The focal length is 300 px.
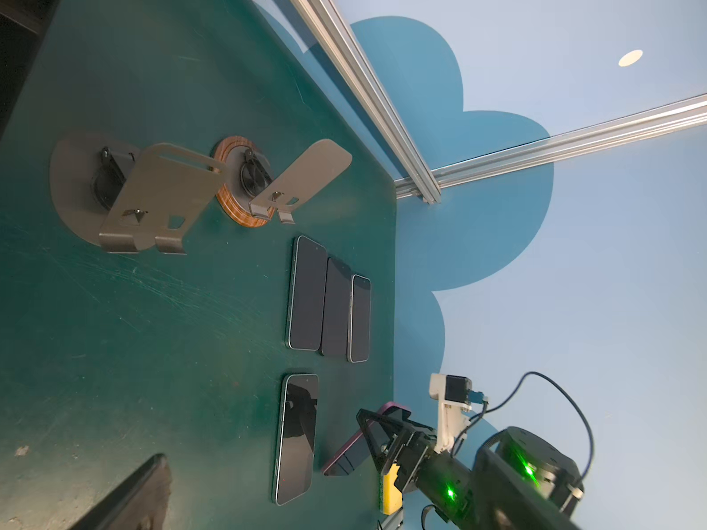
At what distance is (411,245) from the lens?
0.78m

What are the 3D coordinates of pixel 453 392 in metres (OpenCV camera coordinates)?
(0.122, 0.150, 0.378)

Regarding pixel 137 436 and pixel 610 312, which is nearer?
pixel 137 436

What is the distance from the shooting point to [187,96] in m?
0.29

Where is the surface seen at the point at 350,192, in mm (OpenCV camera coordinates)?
(-10, -123, 571)

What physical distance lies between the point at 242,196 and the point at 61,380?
0.21 m

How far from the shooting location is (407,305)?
75.0 cm

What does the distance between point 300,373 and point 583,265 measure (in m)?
0.57

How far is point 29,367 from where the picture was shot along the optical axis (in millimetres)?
162

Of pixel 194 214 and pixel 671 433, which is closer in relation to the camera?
pixel 194 214

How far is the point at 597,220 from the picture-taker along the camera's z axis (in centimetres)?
63.0

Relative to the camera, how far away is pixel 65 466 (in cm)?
16.9

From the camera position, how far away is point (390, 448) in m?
0.35

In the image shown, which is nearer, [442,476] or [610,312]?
[442,476]

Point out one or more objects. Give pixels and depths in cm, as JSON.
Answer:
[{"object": "empty stand", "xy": [150, 201], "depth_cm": 17.5}]

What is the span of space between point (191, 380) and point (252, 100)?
30.6cm

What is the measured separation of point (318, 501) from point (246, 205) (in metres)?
0.39

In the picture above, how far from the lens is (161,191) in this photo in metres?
0.17
